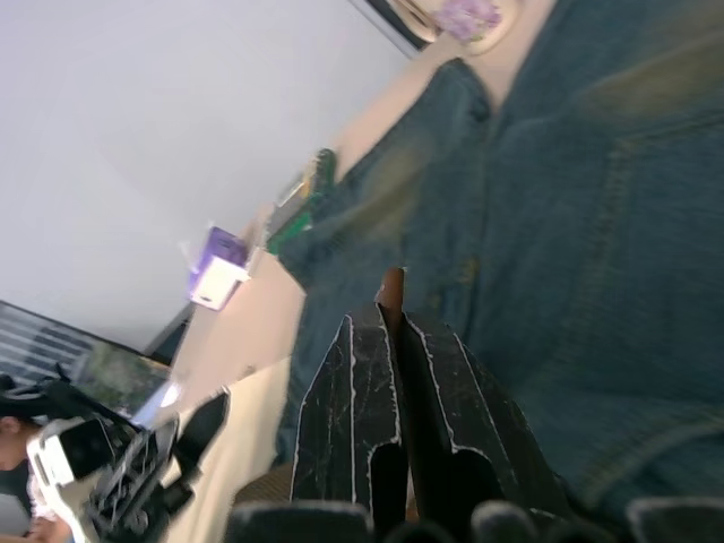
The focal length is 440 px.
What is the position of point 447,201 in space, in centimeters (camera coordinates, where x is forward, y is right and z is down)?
(34.2, 6.5, -5.5)

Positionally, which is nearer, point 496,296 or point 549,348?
point 549,348

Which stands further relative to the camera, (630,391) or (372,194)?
(372,194)

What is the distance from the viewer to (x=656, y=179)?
8.52 inches

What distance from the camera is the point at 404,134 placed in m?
0.47

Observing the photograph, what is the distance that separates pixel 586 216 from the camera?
0.24 meters

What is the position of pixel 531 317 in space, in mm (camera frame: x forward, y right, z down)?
(239, 90, 23)

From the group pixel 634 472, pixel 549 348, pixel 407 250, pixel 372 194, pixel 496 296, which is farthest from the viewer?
pixel 372 194

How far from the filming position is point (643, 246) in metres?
0.21

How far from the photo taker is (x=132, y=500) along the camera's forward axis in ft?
0.91

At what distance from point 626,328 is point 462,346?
0.526 ft

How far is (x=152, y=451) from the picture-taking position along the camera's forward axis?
286 millimetres

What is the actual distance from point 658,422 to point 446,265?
165 mm

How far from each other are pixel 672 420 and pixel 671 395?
0.01 metres

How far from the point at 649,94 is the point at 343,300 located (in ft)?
0.91

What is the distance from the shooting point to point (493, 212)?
11.61 inches

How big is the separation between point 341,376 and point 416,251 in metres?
0.29

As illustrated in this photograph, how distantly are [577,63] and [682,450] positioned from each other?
0.25m

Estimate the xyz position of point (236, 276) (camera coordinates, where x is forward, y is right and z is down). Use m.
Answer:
(0.721, -0.202, 0.005)

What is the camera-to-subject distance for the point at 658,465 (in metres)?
0.16

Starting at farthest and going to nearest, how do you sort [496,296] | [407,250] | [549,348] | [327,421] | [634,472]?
1. [407,250]
2. [496,296]
3. [549,348]
4. [634,472]
5. [327,421]

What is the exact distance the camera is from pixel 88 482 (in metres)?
0.30

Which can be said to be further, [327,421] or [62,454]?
[62,454]
